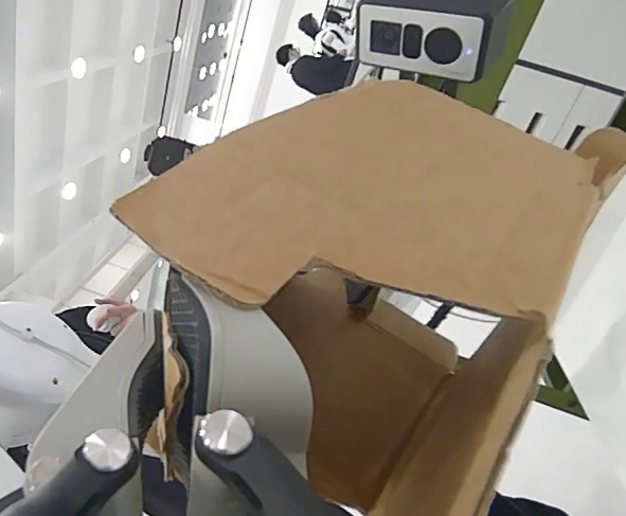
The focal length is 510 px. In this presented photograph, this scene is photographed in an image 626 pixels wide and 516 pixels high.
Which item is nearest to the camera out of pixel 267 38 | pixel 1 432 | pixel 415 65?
pixel 415 65

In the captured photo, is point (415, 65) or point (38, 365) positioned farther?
point (38, 365)

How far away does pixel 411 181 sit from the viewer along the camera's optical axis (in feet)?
0.43

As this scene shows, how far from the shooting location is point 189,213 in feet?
0.38

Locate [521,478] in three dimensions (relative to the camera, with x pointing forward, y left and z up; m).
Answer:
(1.695, -0.640, -0.691)

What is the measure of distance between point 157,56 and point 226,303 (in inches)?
312.06

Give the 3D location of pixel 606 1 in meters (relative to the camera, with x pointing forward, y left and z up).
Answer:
(1.485, -0.721, 0.640)

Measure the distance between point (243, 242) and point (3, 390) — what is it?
39.4 centimetres

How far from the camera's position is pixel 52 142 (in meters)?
5.83

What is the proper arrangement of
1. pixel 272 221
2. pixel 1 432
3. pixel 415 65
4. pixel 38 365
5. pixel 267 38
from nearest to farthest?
pixel 272 221, pixel 415 65, pixel 1 432, pixel 38 365, pixel 267 38

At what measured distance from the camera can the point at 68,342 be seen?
0.45 metres

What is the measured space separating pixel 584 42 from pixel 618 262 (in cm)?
120.0

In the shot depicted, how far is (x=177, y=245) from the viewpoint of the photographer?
112 mm

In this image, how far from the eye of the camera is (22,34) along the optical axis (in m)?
5.16

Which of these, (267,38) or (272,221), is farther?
(267,38)

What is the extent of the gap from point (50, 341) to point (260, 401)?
0.42 metres

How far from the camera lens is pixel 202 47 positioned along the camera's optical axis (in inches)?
278.31

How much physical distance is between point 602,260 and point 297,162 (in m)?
0.53

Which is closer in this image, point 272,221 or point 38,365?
point 272,221

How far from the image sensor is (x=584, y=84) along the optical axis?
157.2 centimetres

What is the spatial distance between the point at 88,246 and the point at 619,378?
6.94m

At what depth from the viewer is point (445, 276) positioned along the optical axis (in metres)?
0.12

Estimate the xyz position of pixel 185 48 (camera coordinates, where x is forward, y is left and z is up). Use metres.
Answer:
(7.031, 1.800, 2.911)
